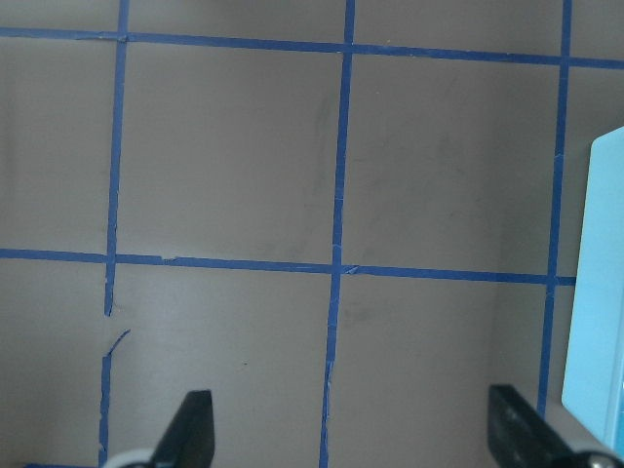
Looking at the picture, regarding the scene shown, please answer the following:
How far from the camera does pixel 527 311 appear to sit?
501 millimetres

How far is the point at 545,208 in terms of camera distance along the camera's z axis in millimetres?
497

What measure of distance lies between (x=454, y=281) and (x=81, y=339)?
41.7 centimetres

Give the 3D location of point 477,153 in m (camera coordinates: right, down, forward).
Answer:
(0.174, -0.085, 0.493)

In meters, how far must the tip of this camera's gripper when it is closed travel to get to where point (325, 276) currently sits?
0.337

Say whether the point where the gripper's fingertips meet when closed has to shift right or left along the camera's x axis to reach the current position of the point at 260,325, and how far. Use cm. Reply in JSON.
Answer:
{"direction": "left", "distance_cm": 7.4}

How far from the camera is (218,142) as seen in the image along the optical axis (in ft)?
1.606

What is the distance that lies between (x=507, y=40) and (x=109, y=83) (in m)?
0.434

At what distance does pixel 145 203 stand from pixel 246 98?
0.517 feet

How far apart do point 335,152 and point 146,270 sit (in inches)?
9.60

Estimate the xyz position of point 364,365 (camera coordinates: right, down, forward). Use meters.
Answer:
(0.051, 0.149, 0.501)

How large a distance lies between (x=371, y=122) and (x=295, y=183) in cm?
10.6

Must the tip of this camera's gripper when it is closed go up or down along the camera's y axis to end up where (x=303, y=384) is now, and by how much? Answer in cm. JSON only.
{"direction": "down", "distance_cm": 11.1}

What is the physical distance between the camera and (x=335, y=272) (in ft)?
1.628

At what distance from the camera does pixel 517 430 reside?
4.87 inches

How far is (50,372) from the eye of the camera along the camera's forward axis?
0.497 metres

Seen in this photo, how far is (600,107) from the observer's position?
1.617 feet

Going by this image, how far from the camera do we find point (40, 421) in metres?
0.499

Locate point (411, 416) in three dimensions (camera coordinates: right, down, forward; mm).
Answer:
(105, 208, 504)

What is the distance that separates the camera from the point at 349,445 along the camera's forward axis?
1.654ft

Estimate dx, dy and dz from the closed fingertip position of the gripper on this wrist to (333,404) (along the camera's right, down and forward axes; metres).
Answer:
(0.007, 0.133, 0.343)

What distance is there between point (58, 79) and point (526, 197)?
526 mm
